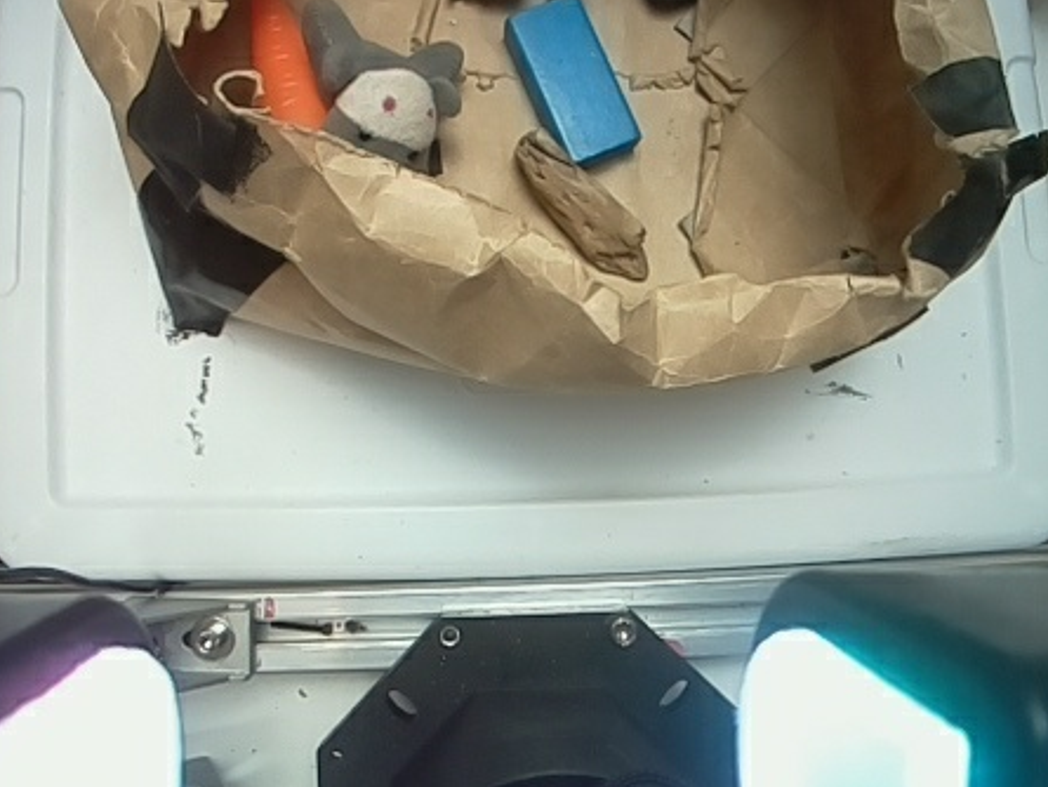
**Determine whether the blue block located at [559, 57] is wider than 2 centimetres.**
Yes.

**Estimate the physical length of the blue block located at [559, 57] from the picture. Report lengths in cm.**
Roughly 6.1 centimetres.

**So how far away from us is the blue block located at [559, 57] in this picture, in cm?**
Roughly 28.4 centimetres.

